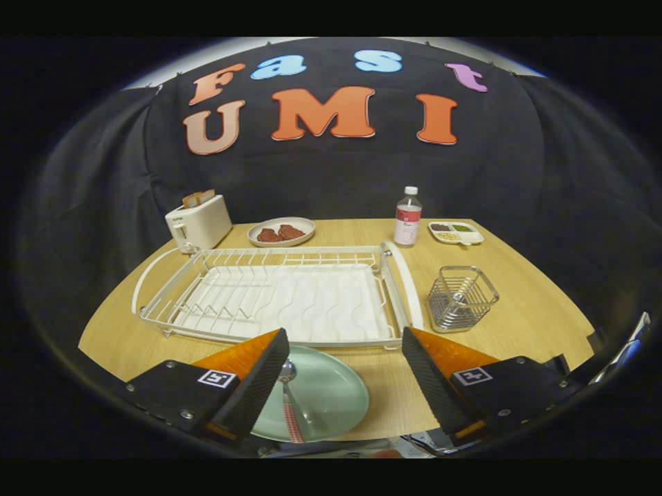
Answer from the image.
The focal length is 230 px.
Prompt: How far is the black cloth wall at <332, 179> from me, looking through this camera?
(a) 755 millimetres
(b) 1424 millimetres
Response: a

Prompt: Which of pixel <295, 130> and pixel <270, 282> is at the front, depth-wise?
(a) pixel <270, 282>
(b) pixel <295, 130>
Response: a

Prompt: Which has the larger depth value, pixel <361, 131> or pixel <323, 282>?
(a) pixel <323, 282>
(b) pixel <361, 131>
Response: b

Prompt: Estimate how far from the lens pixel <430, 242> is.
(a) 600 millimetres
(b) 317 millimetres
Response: a

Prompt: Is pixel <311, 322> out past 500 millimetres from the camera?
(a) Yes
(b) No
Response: b

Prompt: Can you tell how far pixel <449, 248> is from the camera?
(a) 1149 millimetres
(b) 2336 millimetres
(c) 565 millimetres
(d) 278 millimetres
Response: c

